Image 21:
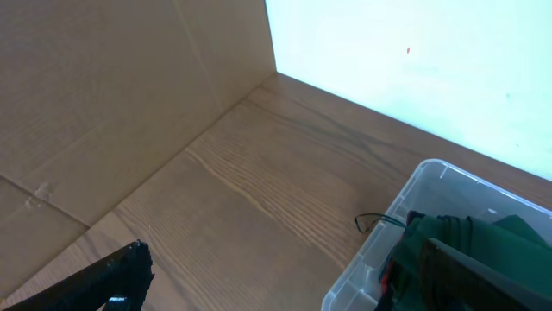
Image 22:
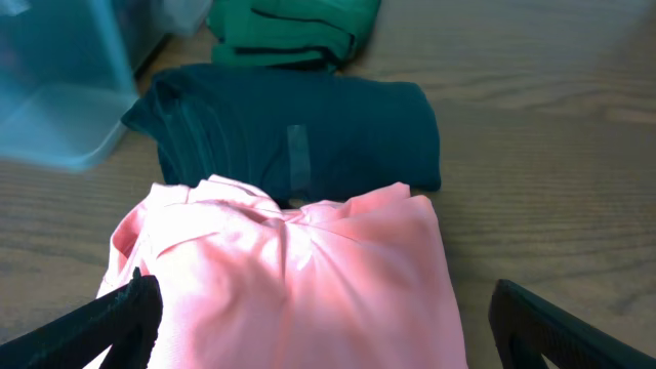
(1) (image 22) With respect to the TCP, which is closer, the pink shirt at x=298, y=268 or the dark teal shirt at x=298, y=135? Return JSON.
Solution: {"value": "pink shirt"}
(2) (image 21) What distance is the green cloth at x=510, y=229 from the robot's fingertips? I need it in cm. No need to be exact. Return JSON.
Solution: {"value_cm": 36}
